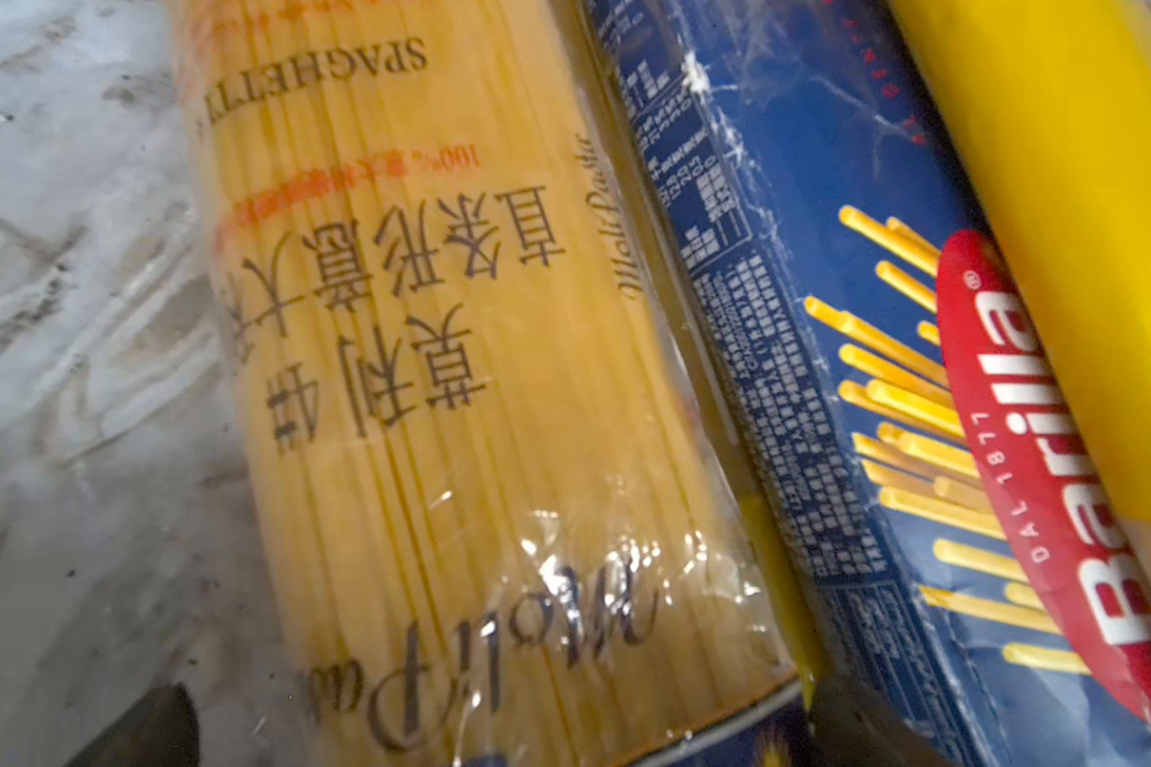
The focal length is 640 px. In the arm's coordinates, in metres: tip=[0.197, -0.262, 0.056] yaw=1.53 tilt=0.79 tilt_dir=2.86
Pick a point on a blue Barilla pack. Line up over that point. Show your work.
Blue Barilla pack: at (793, 254)
Spot straight below the gripper: (503, 729)
Offset right in the image ≈ 0.051 m
Offset up in the image ≈ 0.071 m
Image right, in the arm's axes = (cos(yaw), sin(yaw)) = (cos(1.53), sin(1.53)) = (0.041, 0.999)
Image up, in the arm's axes = (-sin(yaw), cos(yaw)) = (-0.999, 0.041)
Move = offset right × image right + offset up × image up = 0.051 × (0.041, 0.999) + 0.071 × (-0.999, 0.041) = (-0.069, 0.054) m
New position = tip + move = (0.197, -0.262) + (-0.069, 0.054) = (0.128, -0.208) m
Length of the move = √((-0.069)² + 0.054²) = 0.088 m
Lined up before the move (within 0.02 m)? 0.088 ≥ 0.02, so no
